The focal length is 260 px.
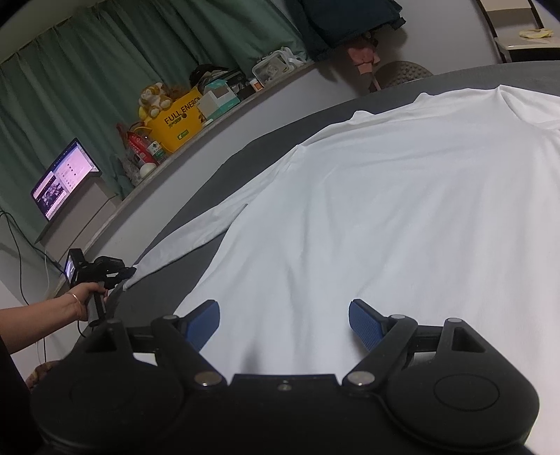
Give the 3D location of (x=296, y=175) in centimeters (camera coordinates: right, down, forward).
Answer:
(1.8, -10.8, 41.0)

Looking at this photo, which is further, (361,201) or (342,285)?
(361,201)

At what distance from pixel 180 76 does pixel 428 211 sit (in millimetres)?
1659

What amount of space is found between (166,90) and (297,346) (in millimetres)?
1363

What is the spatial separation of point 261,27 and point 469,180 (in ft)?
4.592

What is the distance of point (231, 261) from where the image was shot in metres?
0.331

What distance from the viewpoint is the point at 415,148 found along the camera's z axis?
27.5 centimetres

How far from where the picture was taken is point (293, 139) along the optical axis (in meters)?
0.606

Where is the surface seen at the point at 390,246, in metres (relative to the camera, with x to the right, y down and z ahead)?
(0.085, 0.002, 0.200)

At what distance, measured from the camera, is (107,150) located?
1059 mm

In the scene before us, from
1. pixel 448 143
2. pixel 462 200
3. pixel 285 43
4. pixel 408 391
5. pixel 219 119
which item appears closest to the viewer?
pixel 408 391

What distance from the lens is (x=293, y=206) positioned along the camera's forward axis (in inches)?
13.44

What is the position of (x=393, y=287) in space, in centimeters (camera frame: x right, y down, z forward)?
(7.6, 3.1, 17.2)

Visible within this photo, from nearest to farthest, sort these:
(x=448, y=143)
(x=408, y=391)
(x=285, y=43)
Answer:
(x=408, y=391) → (x=448, y=143) → (x=285, y=43)

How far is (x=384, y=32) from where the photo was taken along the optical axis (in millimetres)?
1086

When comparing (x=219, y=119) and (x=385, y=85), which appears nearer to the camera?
(x=219, y=119)

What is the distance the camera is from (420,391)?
0.158ft

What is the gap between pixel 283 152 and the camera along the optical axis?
0.563 m

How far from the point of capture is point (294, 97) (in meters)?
1.120

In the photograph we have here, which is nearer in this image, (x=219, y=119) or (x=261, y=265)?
(x=261, y=265)

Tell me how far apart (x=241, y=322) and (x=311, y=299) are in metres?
0.073

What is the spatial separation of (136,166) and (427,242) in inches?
53.11

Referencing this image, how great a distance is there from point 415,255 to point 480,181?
99 millimetres
